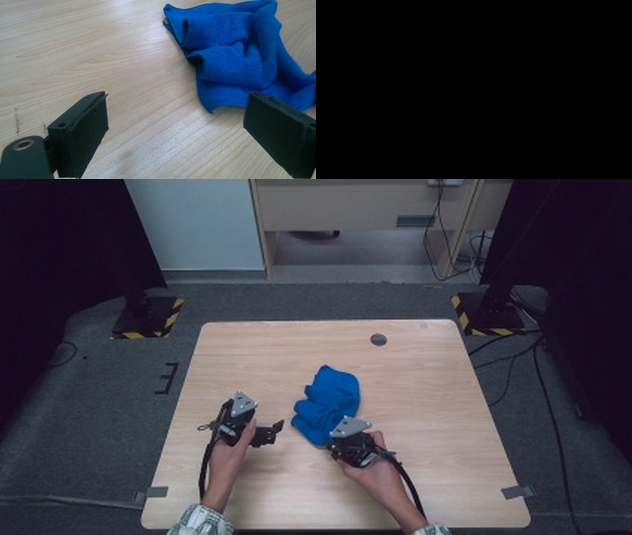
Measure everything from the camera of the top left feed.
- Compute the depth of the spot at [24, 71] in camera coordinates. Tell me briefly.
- Roughly 18.8 centimeters from the viewpoint.
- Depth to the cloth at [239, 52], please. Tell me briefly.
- 17.4 centimeters, roughly.
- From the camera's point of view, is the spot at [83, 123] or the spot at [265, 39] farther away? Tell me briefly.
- The spot at [265, 39] is deeper.
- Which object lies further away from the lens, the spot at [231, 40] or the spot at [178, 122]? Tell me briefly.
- The spot at [231, 40].
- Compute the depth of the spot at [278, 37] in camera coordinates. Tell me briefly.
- Maybe 17.0 centimeters.
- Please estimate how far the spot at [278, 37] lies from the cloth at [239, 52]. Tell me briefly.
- It's about 4.2 centimeters.
